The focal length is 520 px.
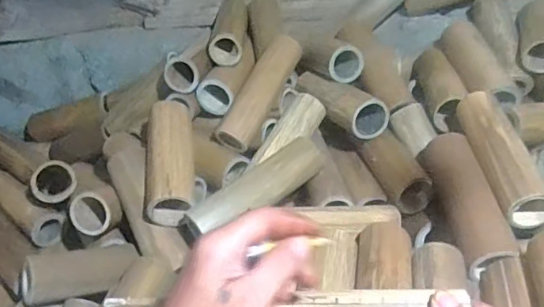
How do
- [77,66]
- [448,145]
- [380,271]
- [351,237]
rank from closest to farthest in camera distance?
[380,271] → [351,237] → [448,145] → [77,66]

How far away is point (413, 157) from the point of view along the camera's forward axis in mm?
676

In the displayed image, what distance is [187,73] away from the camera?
0.783m

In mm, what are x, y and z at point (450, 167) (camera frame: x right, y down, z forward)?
(209, 16, 606)

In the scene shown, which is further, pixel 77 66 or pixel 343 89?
pixel 77 66

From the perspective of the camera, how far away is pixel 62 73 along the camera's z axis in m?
1.046

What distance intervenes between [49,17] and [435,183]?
0.798m

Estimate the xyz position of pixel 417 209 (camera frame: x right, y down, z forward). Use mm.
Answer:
(181, 70, 647)

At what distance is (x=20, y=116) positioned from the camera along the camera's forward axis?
1049 millimetres

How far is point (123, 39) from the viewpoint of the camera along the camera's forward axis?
1.016 metres

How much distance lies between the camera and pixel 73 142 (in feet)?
3.378

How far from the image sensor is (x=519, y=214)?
0.554m

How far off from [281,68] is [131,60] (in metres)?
0.428

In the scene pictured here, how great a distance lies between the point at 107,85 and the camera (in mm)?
1041

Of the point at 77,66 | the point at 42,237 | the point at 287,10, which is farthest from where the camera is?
the point at 77,66

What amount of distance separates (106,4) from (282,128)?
1.638 feet

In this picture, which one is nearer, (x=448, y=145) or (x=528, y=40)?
(x=448, y=145)

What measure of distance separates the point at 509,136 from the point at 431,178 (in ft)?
0.327

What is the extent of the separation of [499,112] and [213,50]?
41.1 centimetres

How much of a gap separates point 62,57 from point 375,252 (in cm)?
79.3

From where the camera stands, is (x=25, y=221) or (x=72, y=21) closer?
(x=25, y=221)

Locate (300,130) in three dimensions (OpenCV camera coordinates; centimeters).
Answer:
(3.9, -3.2, 70.6)

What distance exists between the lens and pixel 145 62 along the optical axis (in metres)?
1.023
